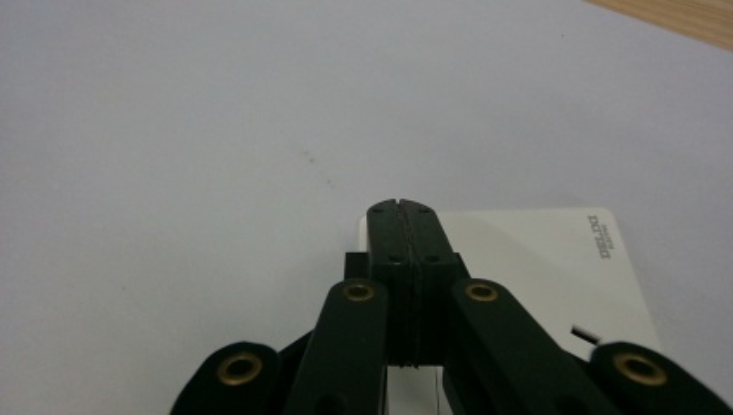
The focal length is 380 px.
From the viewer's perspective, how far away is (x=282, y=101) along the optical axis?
191 millimetres

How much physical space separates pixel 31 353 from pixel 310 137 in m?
0.136

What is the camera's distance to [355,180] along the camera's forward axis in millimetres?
165

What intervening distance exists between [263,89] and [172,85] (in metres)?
0.053

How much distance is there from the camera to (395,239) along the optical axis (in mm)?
84

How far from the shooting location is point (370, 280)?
0.237 ft

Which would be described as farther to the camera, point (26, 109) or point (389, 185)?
point (26, 109)

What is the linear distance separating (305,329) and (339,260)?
0.093 ft

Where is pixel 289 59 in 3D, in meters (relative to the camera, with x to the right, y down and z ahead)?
(-0.042, -0.081, 0.207)

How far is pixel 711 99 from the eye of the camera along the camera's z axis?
0.566 feet

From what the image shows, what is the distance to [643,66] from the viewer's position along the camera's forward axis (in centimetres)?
18.5

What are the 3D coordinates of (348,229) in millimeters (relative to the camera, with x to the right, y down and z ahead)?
(-7, 9, 153)

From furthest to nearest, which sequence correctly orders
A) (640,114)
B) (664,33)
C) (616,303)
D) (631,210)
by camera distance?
(664,33)
(640,114)
(631,210)
(616,303)

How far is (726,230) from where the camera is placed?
0.142m

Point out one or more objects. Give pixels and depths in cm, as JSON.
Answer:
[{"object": "white power strip", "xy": [535, 260], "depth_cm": 11.6}]

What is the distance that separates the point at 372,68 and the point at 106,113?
0.142m

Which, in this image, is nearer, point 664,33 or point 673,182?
point 673,182

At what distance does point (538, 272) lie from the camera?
0.375ft
